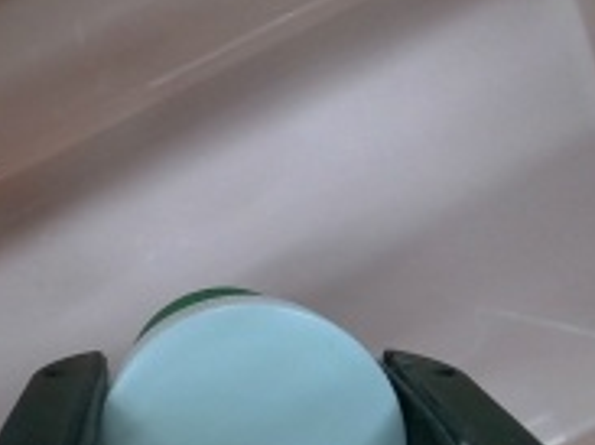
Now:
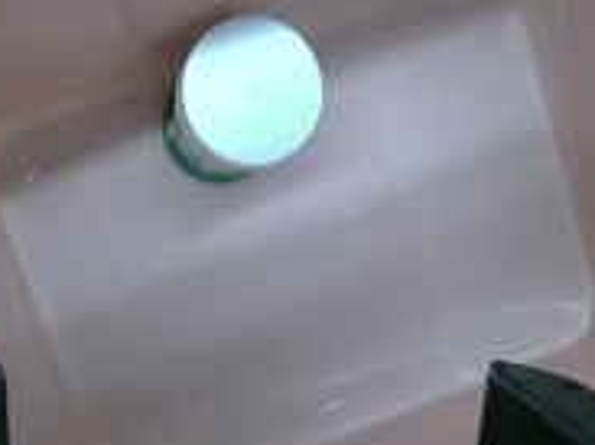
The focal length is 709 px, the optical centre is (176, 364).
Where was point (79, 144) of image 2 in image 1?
out of view
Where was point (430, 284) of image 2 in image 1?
[461, 344]
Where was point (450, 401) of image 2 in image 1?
out of view
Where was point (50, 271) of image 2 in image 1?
out of view
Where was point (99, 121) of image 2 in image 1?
[14, 198]
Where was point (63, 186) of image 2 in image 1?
out of view
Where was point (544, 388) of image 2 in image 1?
on the gripper
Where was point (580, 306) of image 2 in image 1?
out of view
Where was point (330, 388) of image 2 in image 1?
out of view
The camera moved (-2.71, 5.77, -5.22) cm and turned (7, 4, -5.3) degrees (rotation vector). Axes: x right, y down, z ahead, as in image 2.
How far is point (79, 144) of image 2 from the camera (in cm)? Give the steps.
In image 1: out of view, so can't triangulate
Depth ≈ 24.2 cm
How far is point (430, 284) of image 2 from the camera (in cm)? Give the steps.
In image 1: (461, 344)
Lens distortion: small
Without the rotation = (461, 344) rotated by (-7, -4, 5.3) degrees = (403, 454)
Disparity in y = 454 − 284 = 170 px
Pixels from centre = 454 − 364 = 90 px
Depth = (focal length × move down − pixels from centre × move ahead) / disparity = (709 × 5.77 − 90 × (-5.22)) / 170 = (4090.93 − (-469.8)) / 170 = 4560.73 / 170 = 26.8 cm
